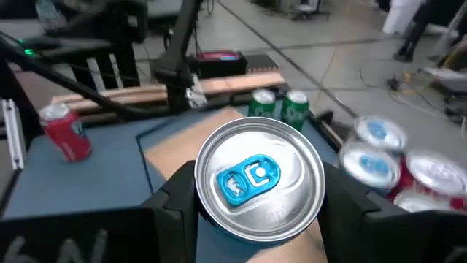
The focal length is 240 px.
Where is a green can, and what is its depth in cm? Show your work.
Position in the image: (295, 104)
Edge pixels: (283, 103), (307, 114)
Span in the image = √((307 − 283)² + (114 − 103)²) = 26 px
Real span ≈ 6.6 cm
Depth = focal length × real span ÷ span in the image = 240 × 6.6 ÷ 26 = 60.9 cm
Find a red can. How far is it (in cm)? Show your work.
Position in the image: (60, 121)
Edge pixels: (52, 104), (79, 160)
Span in the image = √((79 − 52)² + (160 − 104)²) = 62 px
Real span ≈ 13.1 cm
Depth = focal length × real span ÷ span in the image = 240 × 13.1 ÷ 62 = 50.7 cm
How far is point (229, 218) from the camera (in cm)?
8.4
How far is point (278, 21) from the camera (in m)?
4.17
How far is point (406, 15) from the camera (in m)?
3.72
